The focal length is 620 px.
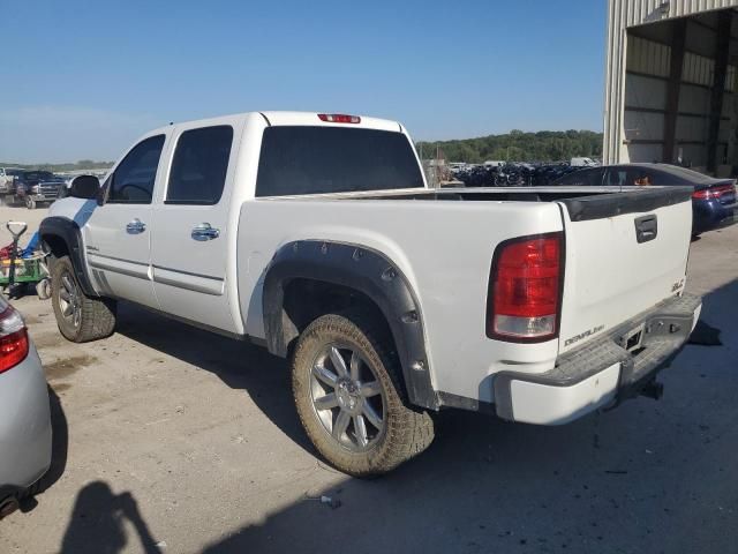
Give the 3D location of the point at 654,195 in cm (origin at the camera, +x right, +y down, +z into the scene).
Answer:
(147, -42, 318)

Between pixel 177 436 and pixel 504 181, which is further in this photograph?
pixel 504 181

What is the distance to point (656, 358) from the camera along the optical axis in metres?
3.24

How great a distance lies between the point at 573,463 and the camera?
3568mm

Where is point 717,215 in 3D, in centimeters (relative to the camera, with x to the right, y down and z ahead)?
(604, -107, 1067)

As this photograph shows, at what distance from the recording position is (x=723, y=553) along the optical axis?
2705 millimetres

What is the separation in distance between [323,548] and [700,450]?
2.31m

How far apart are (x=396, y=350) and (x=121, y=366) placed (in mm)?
3345

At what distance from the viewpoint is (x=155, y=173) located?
480cm

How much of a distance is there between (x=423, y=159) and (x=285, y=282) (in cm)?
262

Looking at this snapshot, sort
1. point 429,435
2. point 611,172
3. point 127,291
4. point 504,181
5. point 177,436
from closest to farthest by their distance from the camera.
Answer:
1. point 429,435
2. point 177,436
3. point 127,291
4. point 611,172
5. point 504,181

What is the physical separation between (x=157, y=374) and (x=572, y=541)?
3.71m

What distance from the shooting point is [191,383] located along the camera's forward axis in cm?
504

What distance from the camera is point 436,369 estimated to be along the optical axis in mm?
2877

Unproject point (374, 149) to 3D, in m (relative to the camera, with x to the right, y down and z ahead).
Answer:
(0.04, -1.01, 4.89)

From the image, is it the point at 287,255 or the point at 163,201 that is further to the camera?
the point at 163,201

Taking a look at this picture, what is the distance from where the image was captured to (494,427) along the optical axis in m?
4.05

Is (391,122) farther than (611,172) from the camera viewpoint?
No

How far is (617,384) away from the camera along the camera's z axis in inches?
110

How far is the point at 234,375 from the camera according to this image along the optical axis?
521 centimetres

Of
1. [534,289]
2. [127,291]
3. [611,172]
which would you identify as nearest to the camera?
[534,289]

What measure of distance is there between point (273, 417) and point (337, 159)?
1.93 metres

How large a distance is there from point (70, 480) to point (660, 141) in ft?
86.9
